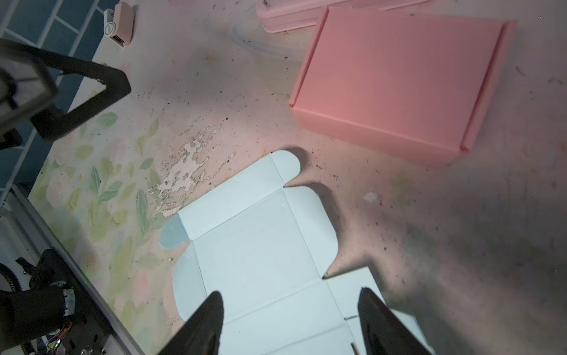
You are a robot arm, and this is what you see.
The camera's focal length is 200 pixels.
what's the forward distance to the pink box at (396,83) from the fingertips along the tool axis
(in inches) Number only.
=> 5
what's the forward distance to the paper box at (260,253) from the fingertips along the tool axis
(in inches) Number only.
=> 4
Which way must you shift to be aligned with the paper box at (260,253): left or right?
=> left
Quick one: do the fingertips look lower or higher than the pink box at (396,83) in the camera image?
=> lower
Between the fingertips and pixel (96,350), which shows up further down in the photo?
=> pixel (96,350)
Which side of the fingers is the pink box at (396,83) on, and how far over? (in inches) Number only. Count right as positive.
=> 4
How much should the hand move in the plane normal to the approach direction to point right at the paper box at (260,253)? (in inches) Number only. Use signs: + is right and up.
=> (-1, -3)
